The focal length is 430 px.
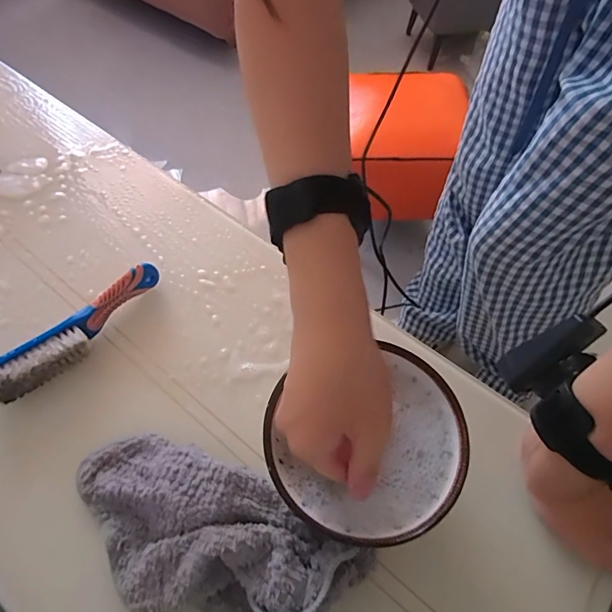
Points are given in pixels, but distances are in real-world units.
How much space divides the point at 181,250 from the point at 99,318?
0.10 meters

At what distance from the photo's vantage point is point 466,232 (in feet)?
2.13

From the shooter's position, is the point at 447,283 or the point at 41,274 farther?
the point at 447,283

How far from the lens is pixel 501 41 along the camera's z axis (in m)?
0.46

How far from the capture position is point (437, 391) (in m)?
0.30

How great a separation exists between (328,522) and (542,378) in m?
0.17

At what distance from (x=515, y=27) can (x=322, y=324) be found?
0.40 m

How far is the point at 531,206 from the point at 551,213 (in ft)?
0.07

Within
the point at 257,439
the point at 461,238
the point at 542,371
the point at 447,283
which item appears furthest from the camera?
the point at 447,283

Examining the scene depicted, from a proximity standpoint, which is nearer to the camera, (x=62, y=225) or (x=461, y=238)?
(x=62, y=225)

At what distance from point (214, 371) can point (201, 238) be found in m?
0.15

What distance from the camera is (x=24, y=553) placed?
31.5cm

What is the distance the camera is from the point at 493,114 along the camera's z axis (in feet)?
1.67

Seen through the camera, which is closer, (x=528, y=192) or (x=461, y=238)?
(x=528, y=192)

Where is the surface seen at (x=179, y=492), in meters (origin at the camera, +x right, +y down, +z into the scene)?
(-0.084, 0.123, 0.287)

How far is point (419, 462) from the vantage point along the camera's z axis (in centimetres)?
27.8

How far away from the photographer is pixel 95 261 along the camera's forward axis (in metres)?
0.44

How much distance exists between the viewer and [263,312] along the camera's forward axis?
401 millimetres

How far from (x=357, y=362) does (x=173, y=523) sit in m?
0.17

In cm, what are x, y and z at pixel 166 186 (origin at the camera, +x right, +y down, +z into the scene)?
(-15.8, -13.5, 49.5)

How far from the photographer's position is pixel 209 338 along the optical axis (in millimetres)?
389

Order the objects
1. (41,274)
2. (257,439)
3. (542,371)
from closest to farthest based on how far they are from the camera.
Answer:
(542,371)
(257,439)
(41,274)

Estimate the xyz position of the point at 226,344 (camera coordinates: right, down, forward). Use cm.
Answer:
(-7.1, 3.4, 38.6)
